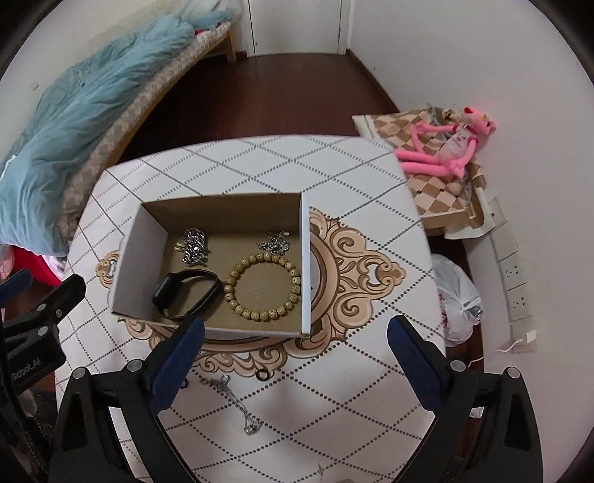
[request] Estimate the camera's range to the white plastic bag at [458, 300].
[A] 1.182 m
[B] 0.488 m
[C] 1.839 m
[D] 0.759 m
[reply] B
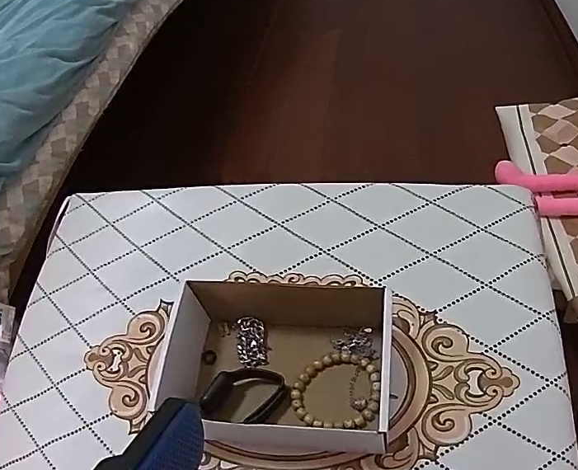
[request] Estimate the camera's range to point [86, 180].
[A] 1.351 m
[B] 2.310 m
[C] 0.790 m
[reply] A
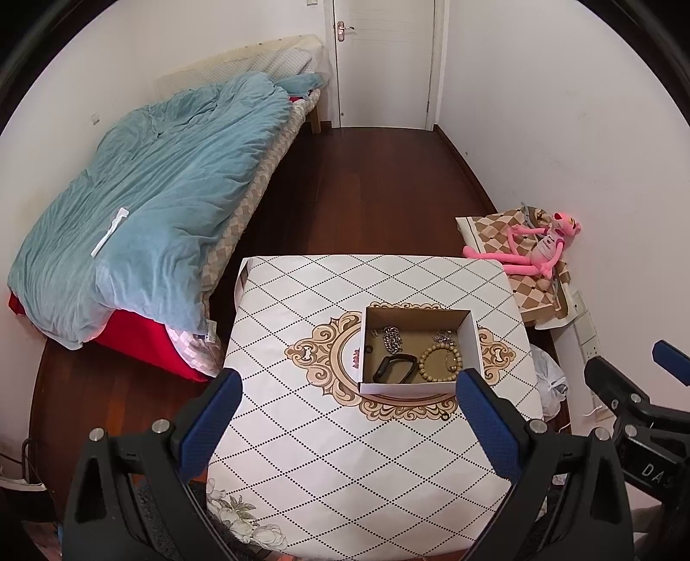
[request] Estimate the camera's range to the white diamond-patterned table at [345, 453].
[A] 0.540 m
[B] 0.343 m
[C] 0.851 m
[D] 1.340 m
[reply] B
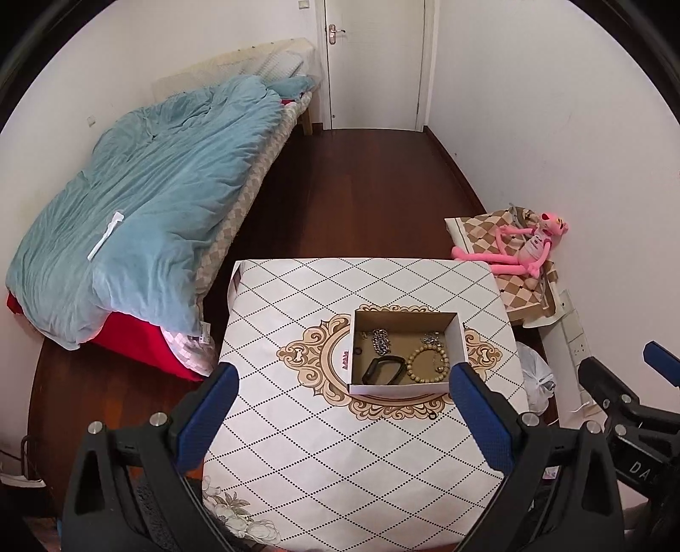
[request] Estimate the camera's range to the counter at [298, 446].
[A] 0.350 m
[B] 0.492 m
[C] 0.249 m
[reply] A
